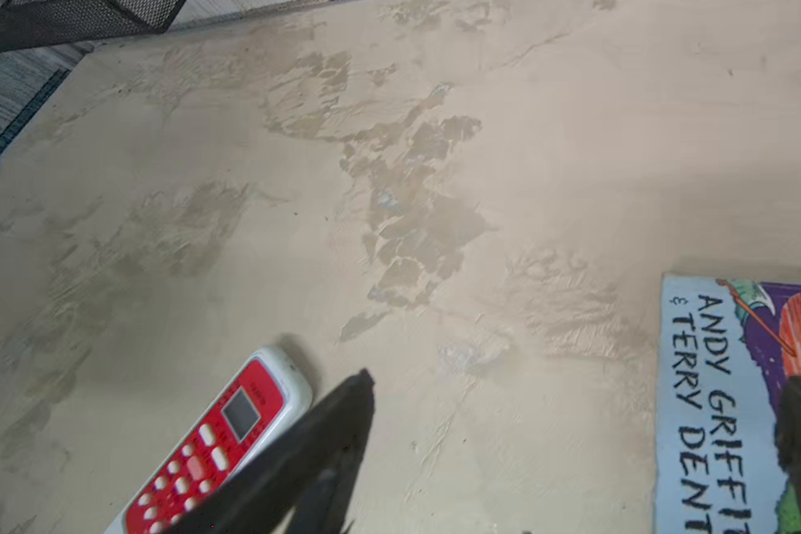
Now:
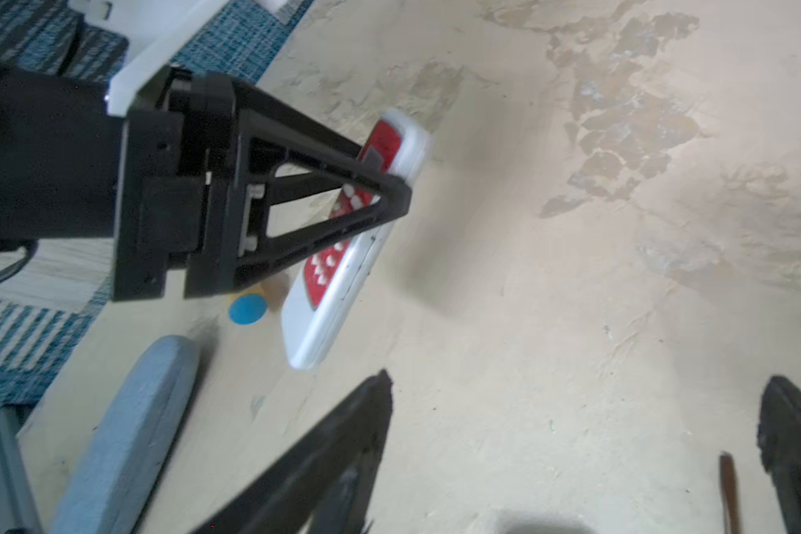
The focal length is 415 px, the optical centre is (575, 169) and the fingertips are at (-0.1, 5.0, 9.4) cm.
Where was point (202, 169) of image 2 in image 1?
out of view
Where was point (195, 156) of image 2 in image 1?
out of view
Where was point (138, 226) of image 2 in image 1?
out of view
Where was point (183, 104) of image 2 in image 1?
out of view
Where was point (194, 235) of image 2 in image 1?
out of view
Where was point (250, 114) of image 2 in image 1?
out of view
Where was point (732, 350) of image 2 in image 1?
[524, 430]
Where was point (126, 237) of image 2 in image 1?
out of view
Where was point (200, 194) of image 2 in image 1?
out of view
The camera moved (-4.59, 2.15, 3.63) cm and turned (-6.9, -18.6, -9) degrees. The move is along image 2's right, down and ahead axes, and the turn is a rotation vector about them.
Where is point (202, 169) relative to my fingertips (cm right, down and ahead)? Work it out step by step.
In image 1: out of view, so can't triangulate
Estimated depth ≈ 16.5 cm
Right of the camera = (x − centre x) × depth ÷ focal length = (202 − 575) × 16.5 ÷ 415 = -14.8 cm
Down from the camera = (y − centre y) × depth ÷ focal length = (169 − 169) × 16.5 ÷ 415 = 0.0 cm
Offset = (right, down, depth) − fingertips = (-14.8, 0.0, 16.5) − (-0.1, 5.0, 9.4) = (-14.7, -5.0, 7.1) cm
If I closed now, would that point be between the fingertips? no
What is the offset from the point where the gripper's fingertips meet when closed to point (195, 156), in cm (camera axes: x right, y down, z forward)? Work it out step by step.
In image 1: out of view, so can't triangulate
Estimated depth ≈ 16.2 cm
Right of the camera = (x − centre x) × depth ÷ focal length = (195 − 575) × 16.2 ÷ 415 = -14.8 cm
Down from the camera = (y − centre y) × depth ÷ focal length = (156 − 169) × 16.2 ÷ 415 = -0.5 cm
Offset = (right, down, depth) − fingertips = (-14.8, -0.5, 16.2) − (-0.1, 5.0, 9.4) = (-14.7, -5.5, 6.8) cm
If I closed now, would that point be between the fingertips? no
